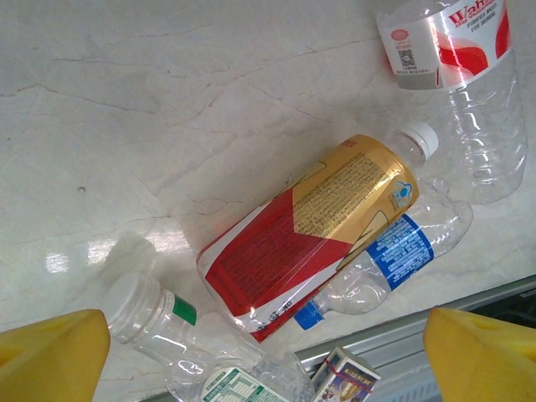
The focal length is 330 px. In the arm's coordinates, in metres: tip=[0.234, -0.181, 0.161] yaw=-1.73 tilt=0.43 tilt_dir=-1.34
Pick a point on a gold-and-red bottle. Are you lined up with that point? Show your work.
Gold-and-red bottle: at (310, 225)
Going straight down, the gripper lands at: (180, 198)
Offset right in the picture ≈ 0.063 m
Offset up in the picture ≈ -0.008 m
Picture right, in the arm's axes = (cos(yaw), sin(yaw)) = (cos(-1.73), sin(-1.73)) = (-0.159, -0.987)
Picture up, in the arm's axes = (-sin(yaw), cos(yaw)) = (0.987, -0.159)
Move = offset right · picture right + offset up · picture up = 0.063 · (-0.159, -0.987) + (-0.008) · (0.987, -0.159) = (-0.018, -0.061) m
New position = tip + move = (0.234, -0.181) + (-0.018, -0.061) = (0.216, -0.242) m
Length of the move = √((-0.018)² + (-0.061)²) = 0.064 m
Lined up (within 0.02 m)? 0.064 ≥ 0.02, so no
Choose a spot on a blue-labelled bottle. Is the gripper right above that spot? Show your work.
Blue-labelled bottle: at (394, 260)
Going straight down, the gripper lands at: (180, 198)
Offset right in the picture ≈ 0.137 m
Offset up in the picture ≈ -0.049 m
Picture right, in the arm's axes = (cos(yaw), sin(yaw)) = (cos(-1.73), sin(-1.73)) = (-0.159, -0.987)
Picture up, in the arm's axes = (-sin(yaw), cos(yaw)) = (0.987, -0.159)
Move = offset right · picture right + offset up · picture up = 0.137 · (-0.159, -0.987) + (-0.049) · (0.987, -0.159) = (-0.070, -0.127) m
New position = tip + move = (0.234, -0.181) + (-0.070, -0.127) = (0.164, -0.308) m
Length of the move = √((-0.070)² + (-0.127)²) = 0.145 m
Lined up (within 0.02 m)? 0.145 ≥ 0.02, so no
